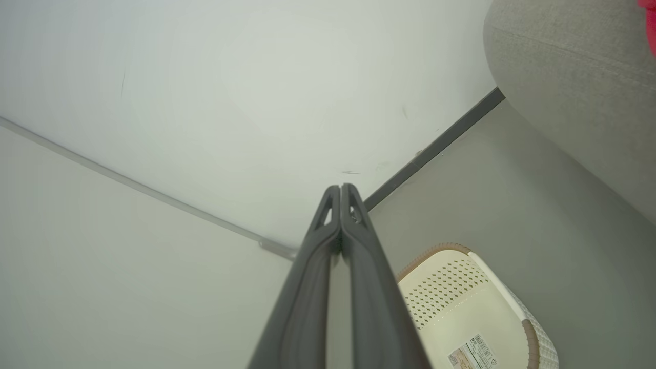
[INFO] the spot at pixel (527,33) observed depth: 27.2 cm.
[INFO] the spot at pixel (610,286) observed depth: 37.8 cm.
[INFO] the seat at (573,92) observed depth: 23.5 cm.
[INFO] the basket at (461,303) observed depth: 53.2 cm.
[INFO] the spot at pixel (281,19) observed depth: 58.0 cm.
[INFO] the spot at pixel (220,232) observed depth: 104.8 cm.
